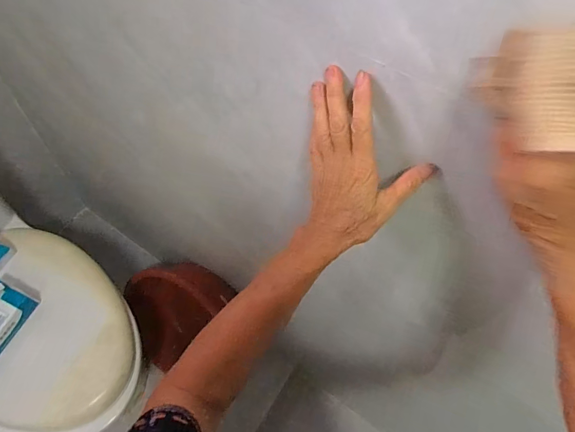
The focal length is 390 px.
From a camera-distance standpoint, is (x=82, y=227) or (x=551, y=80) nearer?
(x=551, y=80)

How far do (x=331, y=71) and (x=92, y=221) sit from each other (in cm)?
122.8

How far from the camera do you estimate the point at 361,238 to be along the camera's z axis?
1.195 ft

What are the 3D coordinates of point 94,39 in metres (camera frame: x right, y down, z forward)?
(-0.562, -0.514, 1.077)

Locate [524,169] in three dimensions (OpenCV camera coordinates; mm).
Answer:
(150, -30, 263)

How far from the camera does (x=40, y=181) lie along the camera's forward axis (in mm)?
1137

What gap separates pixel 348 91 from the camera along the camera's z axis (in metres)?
0.351

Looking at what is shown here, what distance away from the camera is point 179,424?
29.7 centimetres

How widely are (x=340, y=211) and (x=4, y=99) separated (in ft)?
3.264

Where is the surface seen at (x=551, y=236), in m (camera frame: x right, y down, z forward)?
(0.179, 0.014, 0.284)

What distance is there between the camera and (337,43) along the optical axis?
0.331 metres

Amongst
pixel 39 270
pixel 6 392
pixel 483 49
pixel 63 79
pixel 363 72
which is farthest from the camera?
pixel 63 79

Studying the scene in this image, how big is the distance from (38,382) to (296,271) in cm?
63.6

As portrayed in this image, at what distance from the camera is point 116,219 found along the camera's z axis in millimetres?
1347

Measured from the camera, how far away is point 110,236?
1.338 m

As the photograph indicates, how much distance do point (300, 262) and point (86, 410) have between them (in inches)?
23.83

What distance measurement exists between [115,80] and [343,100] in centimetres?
105.4

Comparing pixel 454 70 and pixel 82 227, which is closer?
pixel 454 70

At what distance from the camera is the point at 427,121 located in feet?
1.108

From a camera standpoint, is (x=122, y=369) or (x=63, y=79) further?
(x=63, y=79)

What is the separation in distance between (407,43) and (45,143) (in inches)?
45.17

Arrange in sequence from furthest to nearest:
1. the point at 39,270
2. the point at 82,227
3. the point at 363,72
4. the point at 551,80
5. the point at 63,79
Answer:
the point at 82,227 → the point at 63,79 → the point at 39,270 → the point at 363,72 → the point at 551,80

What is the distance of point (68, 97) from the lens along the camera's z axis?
1122mm
